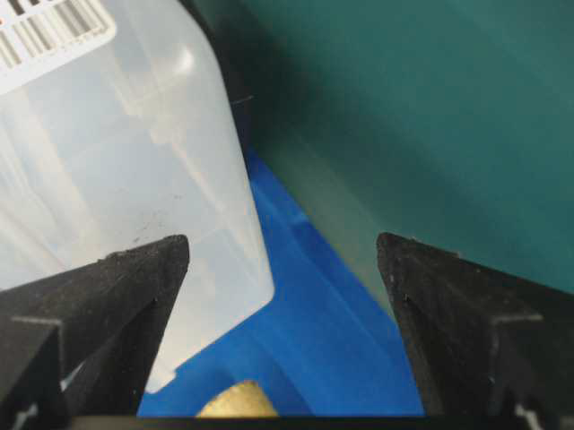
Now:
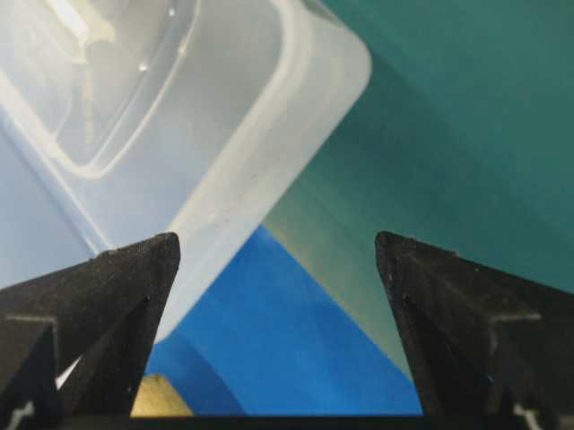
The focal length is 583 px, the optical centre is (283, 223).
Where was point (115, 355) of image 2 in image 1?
on the gripper
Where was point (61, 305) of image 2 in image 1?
on the gripper
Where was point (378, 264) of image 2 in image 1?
on the gripper
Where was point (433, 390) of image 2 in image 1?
on the gripper
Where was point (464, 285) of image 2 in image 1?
on the gripper
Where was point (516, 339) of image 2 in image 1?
on the gripper
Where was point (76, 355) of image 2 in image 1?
on the gripper
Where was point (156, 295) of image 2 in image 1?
on the gripper
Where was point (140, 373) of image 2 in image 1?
on the gripper
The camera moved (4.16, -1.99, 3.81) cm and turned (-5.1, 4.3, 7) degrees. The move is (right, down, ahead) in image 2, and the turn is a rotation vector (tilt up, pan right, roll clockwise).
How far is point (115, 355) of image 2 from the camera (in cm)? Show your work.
In image 1: it moves with the camera, so can't triangulate
Depth by eye ≈ 12.4 cm
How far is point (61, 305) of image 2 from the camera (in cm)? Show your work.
In image 1: it moves with the camera, so can't triangulate
Depth by eye ≈ 9.6 cm
